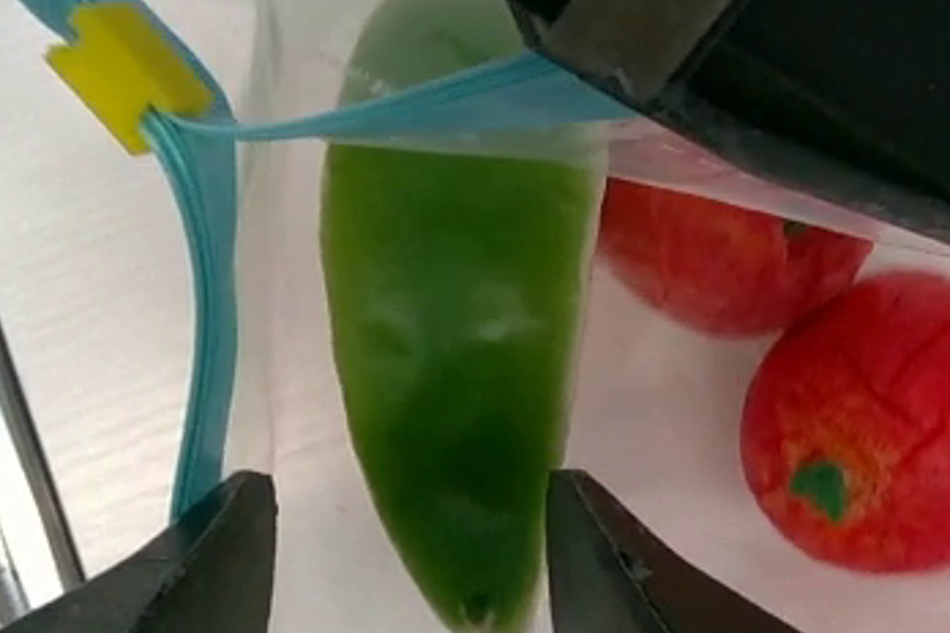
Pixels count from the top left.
gap between jaw tips and the bag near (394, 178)? 4.7 centimetres.
